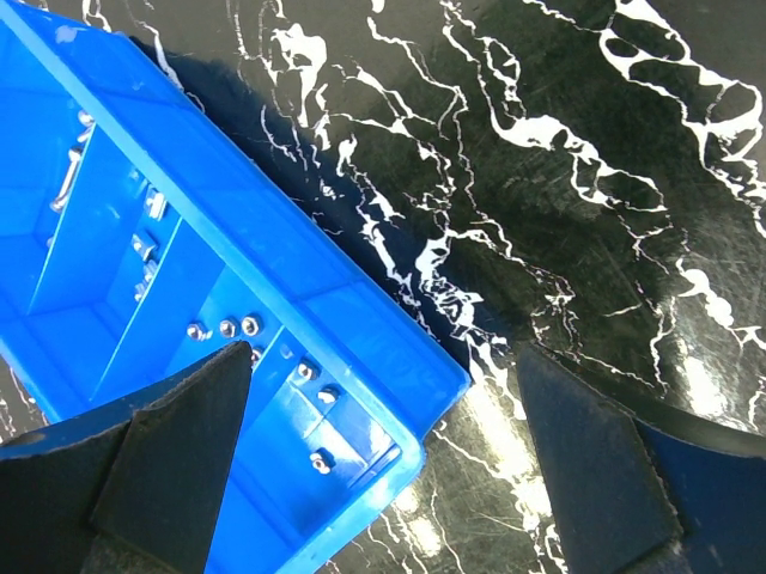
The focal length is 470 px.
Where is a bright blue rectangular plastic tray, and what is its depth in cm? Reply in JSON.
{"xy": [235, 251], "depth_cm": 20.3}
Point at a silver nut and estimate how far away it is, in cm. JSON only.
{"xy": [228, 328], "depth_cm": 31.8}
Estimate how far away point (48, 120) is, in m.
0.325
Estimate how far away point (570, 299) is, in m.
0.227
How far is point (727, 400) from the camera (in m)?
0.206
